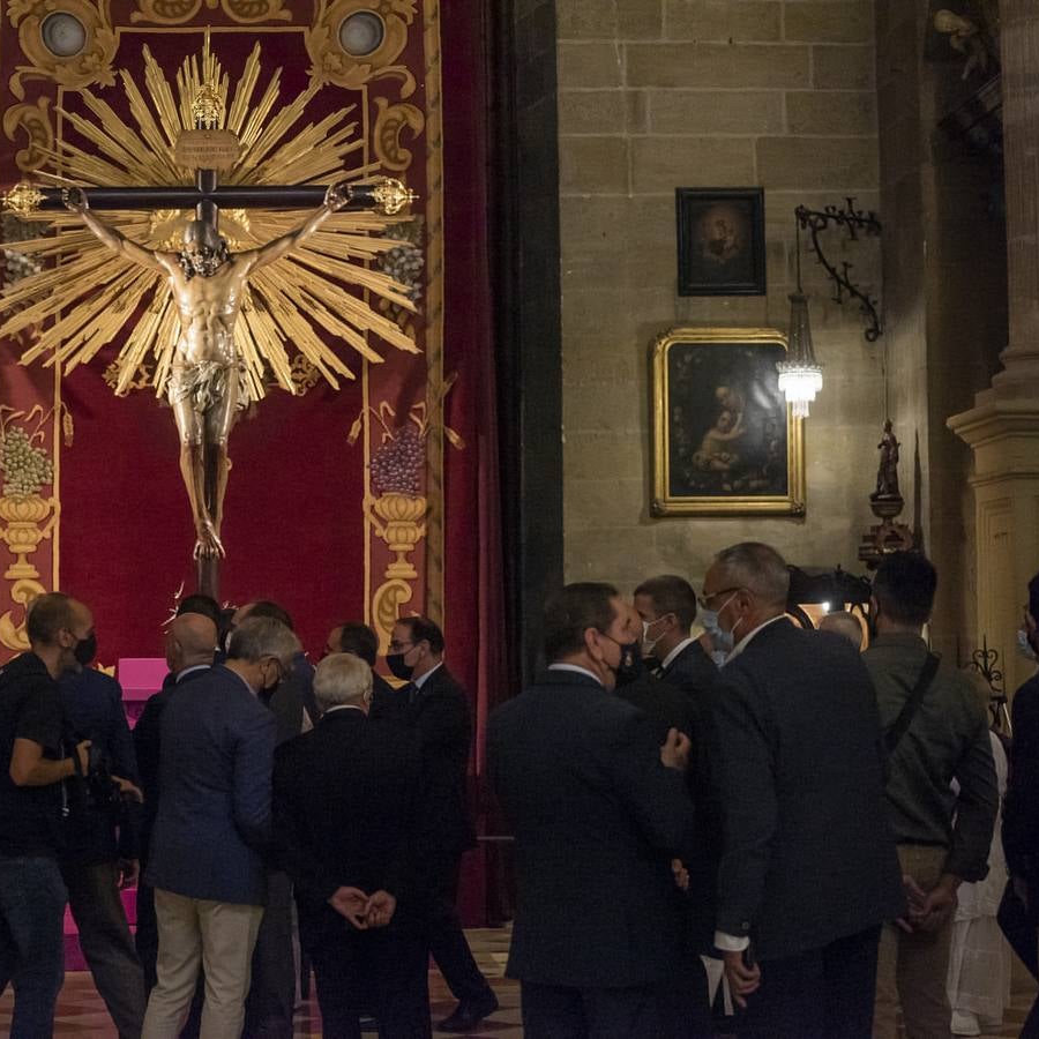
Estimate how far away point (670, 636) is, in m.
5.797
